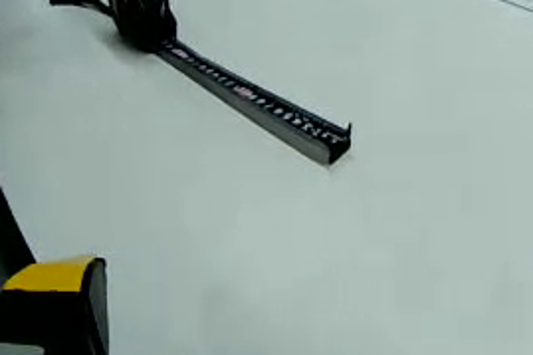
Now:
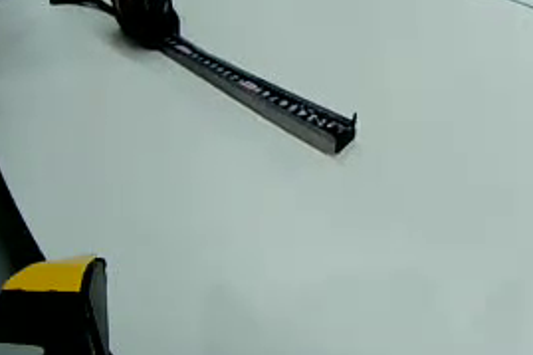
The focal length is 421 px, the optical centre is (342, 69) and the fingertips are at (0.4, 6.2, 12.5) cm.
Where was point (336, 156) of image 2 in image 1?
[330, 167]
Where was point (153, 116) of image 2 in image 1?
[148, 121]
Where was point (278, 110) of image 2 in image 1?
[272, 118]
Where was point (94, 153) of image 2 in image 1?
[89, 159]
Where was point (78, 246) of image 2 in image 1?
[74, 249]
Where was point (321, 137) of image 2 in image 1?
[316, 147]
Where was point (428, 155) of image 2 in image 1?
[425, 165]
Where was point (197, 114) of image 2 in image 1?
[192, 120]
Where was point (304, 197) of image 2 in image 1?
[299, 205]
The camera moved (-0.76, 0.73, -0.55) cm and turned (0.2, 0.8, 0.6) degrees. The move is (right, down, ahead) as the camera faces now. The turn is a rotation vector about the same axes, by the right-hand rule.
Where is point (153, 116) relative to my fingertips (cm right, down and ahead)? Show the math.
In image 1: (148, 121)
Lens distortion: too large to triangulate
Estimated depth ≈ 33.5 cm
Right of the camera ≈ -16.3 cm
Down from the camera ≈ 4.0 cm
From the fingertips = (right, down, depth) - fingertips = (-16.3, 4.0, 33.5) - (0.4, 6.2, 12.5) = (-16.7, -2.2, 21.0) cm
Between the fingers? no
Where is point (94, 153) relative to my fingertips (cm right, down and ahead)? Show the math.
In image 1: (89, 159)
Lens distortion: too large to triangulate
Estimated depth ≈ 29.3 cm
Right of the camera ≈ -20.1 cm
Down from the camera ≈ 6.8 cm
From the fingertips = (right, down, depth) - fingertips = (-20.1, 6.8, 29.3) - (0.4, 6.2, 12.5) = (-20.5, 0.6, 16.8) cm
Between the fingers? no
